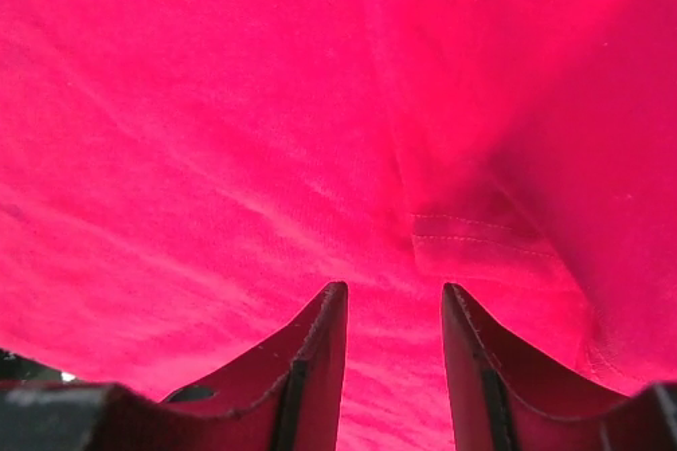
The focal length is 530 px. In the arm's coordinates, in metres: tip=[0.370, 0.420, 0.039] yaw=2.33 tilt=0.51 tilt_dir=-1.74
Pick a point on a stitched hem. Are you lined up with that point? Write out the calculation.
Stitched hem: at (481, 234)
Where the gripper would land: (415, 256)
Offset right in the picture ≈ 0.020 m
Offset up in the picture ≈ 0.011 m
Picture right, in the arm's axes = (cos(yaw), sin(yaw)) = (cos(2.33), sin(2.33)) = (-0.688, 0.725)
Picture up, in the arm's axes = (-sin(yaw), cos(yaw)) = (-0.725, -0.688)
Move = offset right · picture right + offset up · picture up = 0.020 · (-0.688, 0.725) + 0.011 · (-0.725, -0.688) = (-0.022, 0.007) m
Target = tip + move = (0.370, 0.420) + (-0.022, 0.007) = (0.348, 0.427) m
Length of the move = √((-0.022)² + 0.007²) = 0.023 m
Lined up (within 0.02 m)? 0.023 ≥ 0.02, so no
